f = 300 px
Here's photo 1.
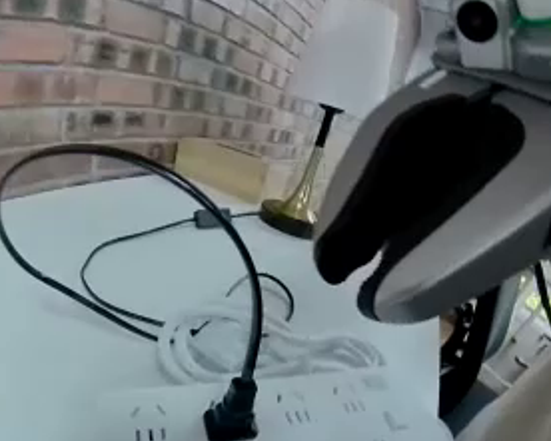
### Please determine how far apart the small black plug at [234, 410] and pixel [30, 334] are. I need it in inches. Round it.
~7 in.

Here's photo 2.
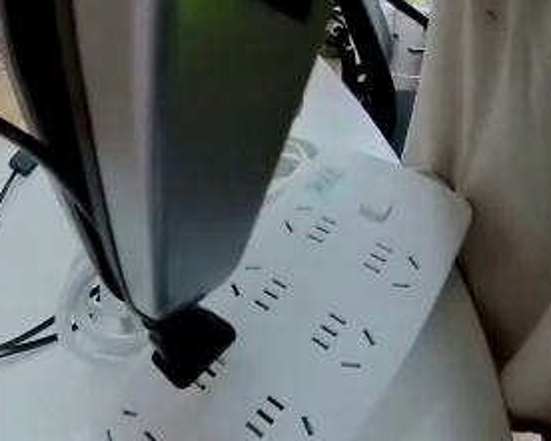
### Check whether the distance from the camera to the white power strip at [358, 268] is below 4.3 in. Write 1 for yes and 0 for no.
0

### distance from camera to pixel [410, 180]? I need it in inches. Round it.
~7 in.

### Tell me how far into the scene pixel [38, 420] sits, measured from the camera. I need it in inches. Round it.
~4 in.

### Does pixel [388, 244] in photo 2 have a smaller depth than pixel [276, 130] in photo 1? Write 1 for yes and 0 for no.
1

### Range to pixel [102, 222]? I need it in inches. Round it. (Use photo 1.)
~14 in.

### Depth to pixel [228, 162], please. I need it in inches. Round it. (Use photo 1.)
~25 in.

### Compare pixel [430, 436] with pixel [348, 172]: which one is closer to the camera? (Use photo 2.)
Pixel [430, 436].

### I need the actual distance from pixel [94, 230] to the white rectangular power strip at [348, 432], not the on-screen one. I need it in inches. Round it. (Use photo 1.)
~14 in.

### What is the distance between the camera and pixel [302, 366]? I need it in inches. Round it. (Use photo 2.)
~4 in.

